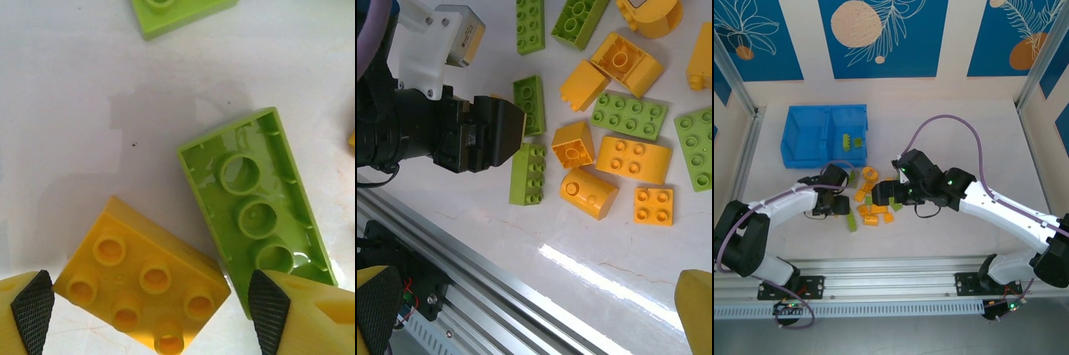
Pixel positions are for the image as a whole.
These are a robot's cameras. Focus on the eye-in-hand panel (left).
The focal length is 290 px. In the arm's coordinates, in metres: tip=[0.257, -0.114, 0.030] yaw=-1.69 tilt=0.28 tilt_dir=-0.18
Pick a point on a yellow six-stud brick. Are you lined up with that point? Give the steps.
Yellow six-stud brick: pixel (145, 280)
Going straight down, the gripper lands at: (150, 285)
Error right in the picture: about -0.002 m
Error up in the picture: about 0.005 m
Picture right, in the arm's axes = (cos(yaw), sin(yaw)) = (cos(-1.69), sin(-1.69)) = (-0.119, -0.993)
Picture up, in the arm's axes = (-sin(yaw), cos(yaw)) = (0.993, -0.119)
Move = error right * picture right + error up * picture up = -0.002 * (-0.119, -0.993) + 0.005 * (0.993, -0.119) = (0.005, 0.001) m
Goal = tip + move = (0.257, -0.114) + (0.005, 0.001) = (0.262, -0.113) m
Length of the move = sqrt(0.005^2 + 0.001^2) = 0.005 m
Lined up (within 0.02 m)? 0.005 < 0.02, so yes
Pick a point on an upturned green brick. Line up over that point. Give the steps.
Upturned green brick: pixel (256, 214)
Going straight down, the gripper lands at: (150, 285)
Error right in the picture: about 0.035 m
Error up in the picture: about 0.021 m
Picture right, in the arm's axes = (cos(yaw), sin(yaw)) = (cos(-1.69), sin(-1.69)) = (-0.119, -0.993)
Picture up, in the arm's axes = (-sin(yaw), cos(yaw)) = (0.993, -0.119)
Move = error right * picture right + error up * picture up = 0.035 * (-0.119, -0.993) + 0.021 * (0.993, -0.119) = (0.017, -0.037) m
Goal = tip + move = (0.257, -0.114) + (0.017, -0.037) = (0.274, -0.151) m
Length of the move = sqrt(0.017^2 + (-0.037)^2) = 0.041 m
Lined up before moving (within 0.02 m)? 0.041 >= 0.02, so no
